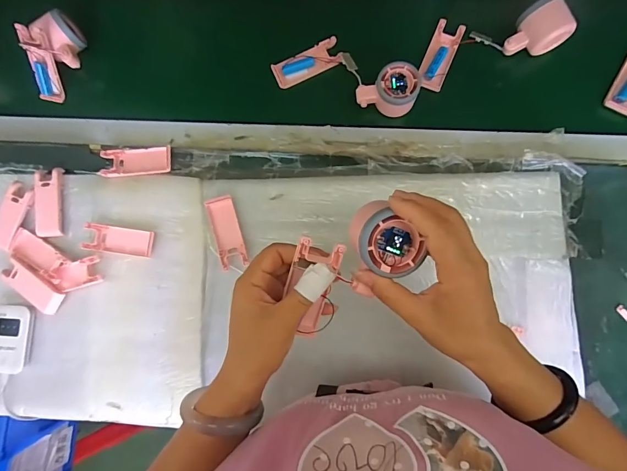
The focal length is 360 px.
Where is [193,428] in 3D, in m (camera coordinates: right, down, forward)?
(-0.101, 0.164, 0.308)

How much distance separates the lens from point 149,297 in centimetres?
52.3

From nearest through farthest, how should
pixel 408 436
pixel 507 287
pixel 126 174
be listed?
1. pixel 408 436
2. pixel 507 287
3. pixel 126 174

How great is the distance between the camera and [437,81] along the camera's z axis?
20.82 inches

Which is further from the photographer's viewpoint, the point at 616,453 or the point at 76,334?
the point at 76,334

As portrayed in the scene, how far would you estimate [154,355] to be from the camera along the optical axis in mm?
518

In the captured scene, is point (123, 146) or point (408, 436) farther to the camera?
point (123, 146)

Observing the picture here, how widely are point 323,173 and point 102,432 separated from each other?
1014 mm

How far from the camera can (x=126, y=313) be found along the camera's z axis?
0.524 metres

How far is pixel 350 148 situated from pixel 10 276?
535 millimetres

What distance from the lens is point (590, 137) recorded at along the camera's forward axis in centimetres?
50.4

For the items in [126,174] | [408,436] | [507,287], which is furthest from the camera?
[126,174]

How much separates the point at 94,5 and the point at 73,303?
1.622ft

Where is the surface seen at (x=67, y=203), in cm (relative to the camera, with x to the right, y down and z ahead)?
(-37.1, -4.9, 54.9)

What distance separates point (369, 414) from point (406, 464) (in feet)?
0.183

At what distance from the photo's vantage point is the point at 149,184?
0.540 metres

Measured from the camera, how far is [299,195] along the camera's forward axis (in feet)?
1.732

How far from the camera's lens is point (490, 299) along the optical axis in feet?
0.948

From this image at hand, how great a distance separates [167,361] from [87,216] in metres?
0.245

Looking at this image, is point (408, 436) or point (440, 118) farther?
point (440, 118)

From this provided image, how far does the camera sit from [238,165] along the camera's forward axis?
1.776 ft

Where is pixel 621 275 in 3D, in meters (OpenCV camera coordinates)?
(0.417, 0.055, 0.493)

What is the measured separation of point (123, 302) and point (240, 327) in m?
0.312
